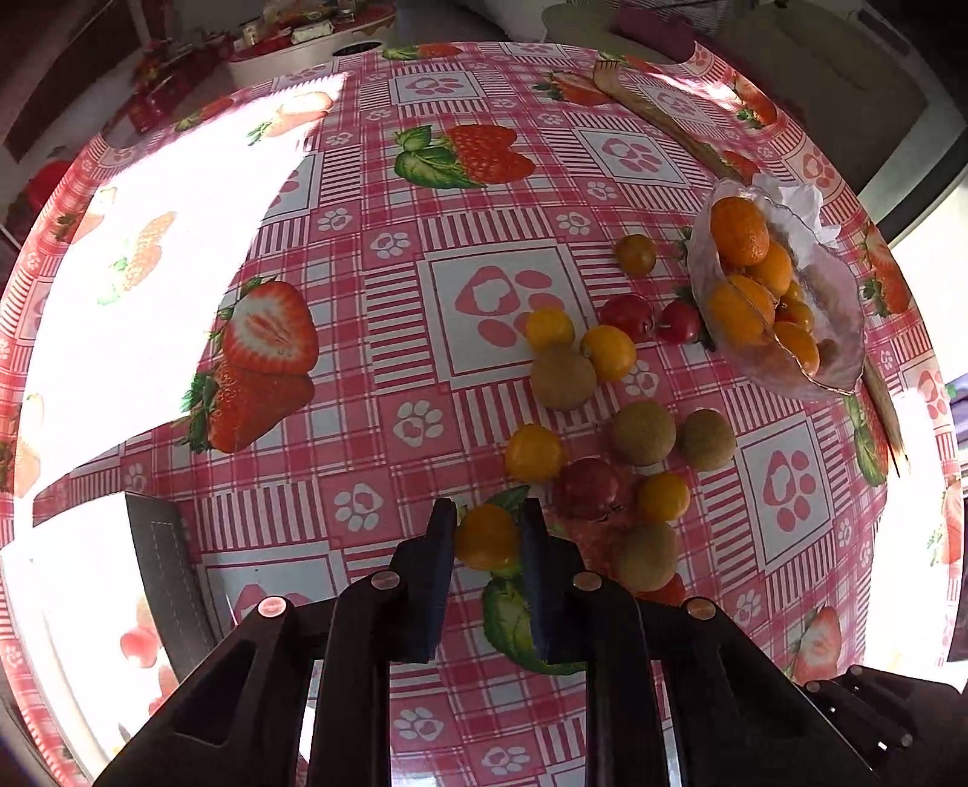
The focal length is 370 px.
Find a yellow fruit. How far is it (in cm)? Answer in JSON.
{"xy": [549, 326], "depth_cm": 14.3}
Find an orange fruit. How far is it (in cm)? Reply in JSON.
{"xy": [737, 225], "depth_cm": 13.3}
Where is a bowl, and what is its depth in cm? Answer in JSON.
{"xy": [771, 353], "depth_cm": 12.0}
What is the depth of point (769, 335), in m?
0.115
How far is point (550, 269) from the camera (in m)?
0.171
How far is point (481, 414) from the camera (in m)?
0.148
